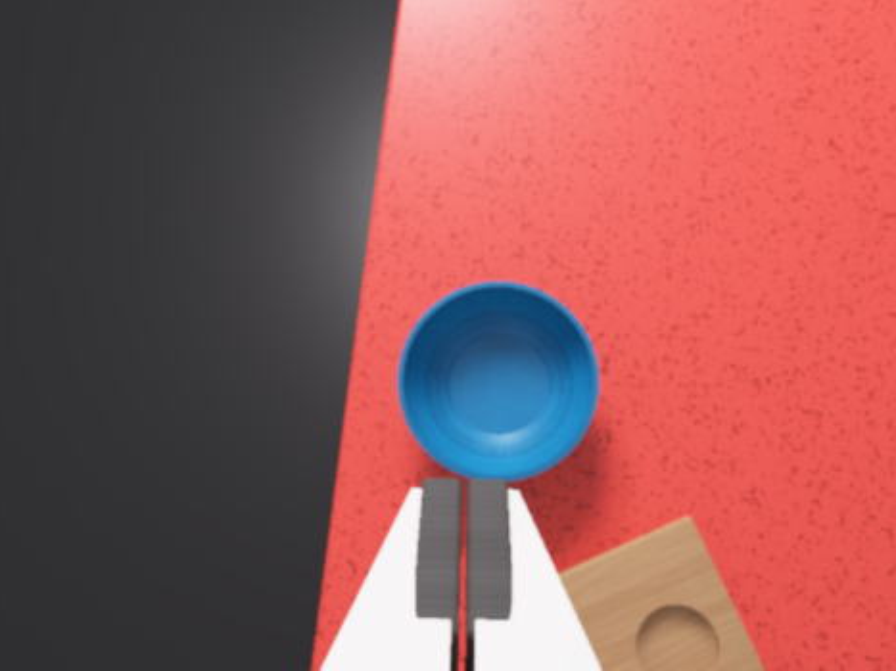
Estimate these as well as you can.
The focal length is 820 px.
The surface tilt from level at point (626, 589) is 0°.
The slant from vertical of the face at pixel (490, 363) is 90°.
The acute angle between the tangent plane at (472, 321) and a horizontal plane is 48°.
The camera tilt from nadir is 11°.
